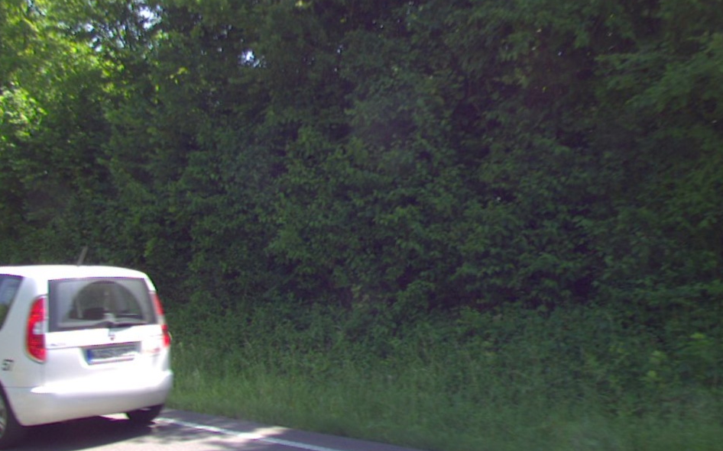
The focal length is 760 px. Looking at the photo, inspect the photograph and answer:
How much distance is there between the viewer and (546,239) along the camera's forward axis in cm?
1079

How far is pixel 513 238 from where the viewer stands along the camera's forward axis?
10949mm

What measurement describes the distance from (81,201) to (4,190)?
102 inches

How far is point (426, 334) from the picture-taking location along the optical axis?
11.2 metres

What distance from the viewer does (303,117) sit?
13637 millimetres

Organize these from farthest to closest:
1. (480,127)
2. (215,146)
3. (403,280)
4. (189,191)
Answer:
(189,191)
(215,146)
(403,280)
(480,127)

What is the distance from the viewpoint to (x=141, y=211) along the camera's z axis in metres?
16.4

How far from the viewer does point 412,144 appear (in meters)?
12.8

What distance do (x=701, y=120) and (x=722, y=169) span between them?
71 centimetres

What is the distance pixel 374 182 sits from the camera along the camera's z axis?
1233 centimetres

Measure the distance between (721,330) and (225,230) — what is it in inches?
375

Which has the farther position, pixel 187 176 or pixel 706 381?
pixel 187 176

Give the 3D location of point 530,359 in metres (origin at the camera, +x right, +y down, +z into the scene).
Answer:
(2.13, 1.64, 9.67)

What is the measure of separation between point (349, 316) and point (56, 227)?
9803 millimetres

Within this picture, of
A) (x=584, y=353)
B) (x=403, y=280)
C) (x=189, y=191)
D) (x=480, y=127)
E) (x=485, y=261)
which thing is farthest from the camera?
(x=189, y=191)

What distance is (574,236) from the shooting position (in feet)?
35.3

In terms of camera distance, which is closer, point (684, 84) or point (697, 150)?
point (684, 84)

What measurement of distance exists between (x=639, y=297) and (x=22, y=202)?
16.6 m

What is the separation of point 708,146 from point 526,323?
312 cm

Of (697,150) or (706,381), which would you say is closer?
(706,381)

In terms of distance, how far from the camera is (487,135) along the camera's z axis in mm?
12392

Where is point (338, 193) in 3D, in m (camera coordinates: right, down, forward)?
(-0.41, -0.53, 13.05)

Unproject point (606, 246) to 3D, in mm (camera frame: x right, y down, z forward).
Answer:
(3252, 277, 10346)
